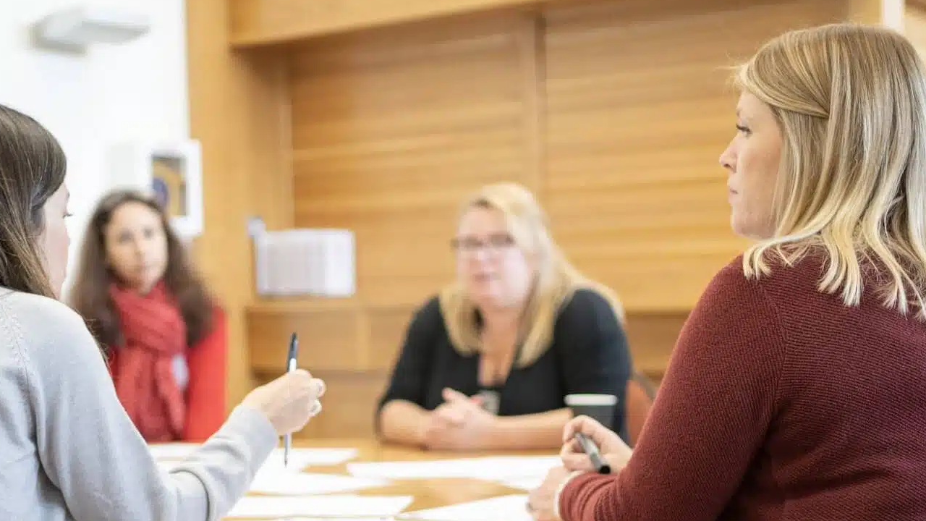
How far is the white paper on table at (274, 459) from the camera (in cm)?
247.5
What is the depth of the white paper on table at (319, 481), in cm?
208.2
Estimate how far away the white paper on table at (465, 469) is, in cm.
222.7
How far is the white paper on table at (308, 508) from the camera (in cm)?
184.1
